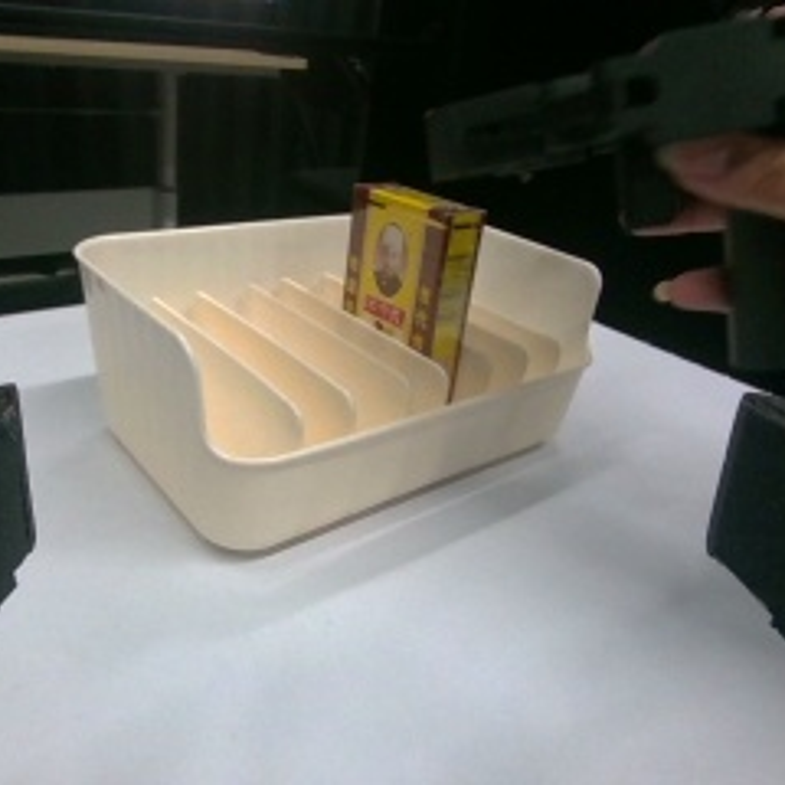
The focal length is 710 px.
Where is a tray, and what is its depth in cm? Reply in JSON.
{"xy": [266, 475], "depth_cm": 25.3}
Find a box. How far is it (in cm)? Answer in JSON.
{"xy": [413, 279], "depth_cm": 30.8}
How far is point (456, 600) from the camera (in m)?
0.271
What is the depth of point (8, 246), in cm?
175.7
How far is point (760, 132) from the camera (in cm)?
21.7
